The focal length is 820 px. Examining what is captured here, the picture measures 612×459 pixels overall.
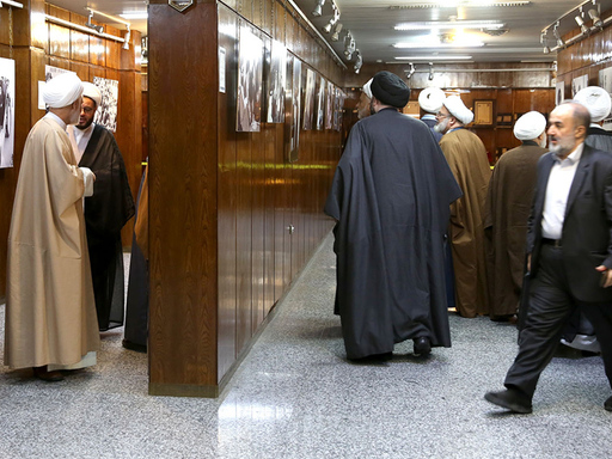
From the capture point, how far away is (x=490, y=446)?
4.01 metres

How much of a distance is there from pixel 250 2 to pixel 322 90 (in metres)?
5.11

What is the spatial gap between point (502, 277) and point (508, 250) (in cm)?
23

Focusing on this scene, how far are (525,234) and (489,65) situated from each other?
31.6 ft

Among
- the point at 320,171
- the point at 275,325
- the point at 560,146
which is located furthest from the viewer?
the point at 320,171

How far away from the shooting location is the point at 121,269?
19.5ft

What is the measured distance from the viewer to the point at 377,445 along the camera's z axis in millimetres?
3972

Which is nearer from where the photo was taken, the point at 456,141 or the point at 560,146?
the point at 560,146

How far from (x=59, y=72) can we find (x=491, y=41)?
654 cm

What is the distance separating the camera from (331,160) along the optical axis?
13.1m

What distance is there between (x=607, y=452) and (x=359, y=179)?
2207 millimetres

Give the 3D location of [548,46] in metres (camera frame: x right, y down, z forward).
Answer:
(2.94, -2.24, 10.17)

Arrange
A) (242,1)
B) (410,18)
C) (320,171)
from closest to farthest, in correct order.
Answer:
1. (242,1)
2. (410,18)
3. (320,171)

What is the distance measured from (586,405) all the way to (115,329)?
347cm

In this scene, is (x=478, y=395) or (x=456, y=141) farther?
(x=456, y=141)

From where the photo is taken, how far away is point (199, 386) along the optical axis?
4606 mm

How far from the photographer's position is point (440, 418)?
4389 mm

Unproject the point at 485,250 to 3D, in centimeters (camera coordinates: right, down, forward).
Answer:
(146, 17, 683)

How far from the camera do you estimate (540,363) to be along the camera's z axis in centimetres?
439

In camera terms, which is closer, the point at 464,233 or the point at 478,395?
the point at 478,395

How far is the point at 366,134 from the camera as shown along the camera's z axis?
543 cm

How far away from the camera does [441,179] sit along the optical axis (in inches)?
217

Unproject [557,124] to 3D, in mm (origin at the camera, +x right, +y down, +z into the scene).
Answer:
(1293, -542, 4322)
